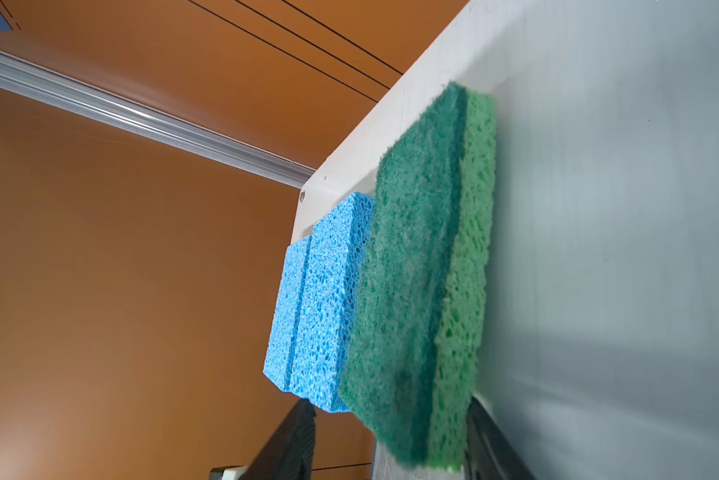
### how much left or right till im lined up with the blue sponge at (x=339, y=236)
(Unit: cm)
The lateral offset of the blue sponge at (x=339, y=236) from the gripper fingertips is 2.8 cm left.

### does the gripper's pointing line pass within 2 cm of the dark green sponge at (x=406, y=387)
Yes.

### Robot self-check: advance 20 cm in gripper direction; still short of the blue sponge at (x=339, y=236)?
No.

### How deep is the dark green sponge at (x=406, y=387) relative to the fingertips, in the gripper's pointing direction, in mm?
Along the gripper's pointing direction, the dark green sponge at (x=406, y=387) lies ahead of the fingertips by 5 mm.

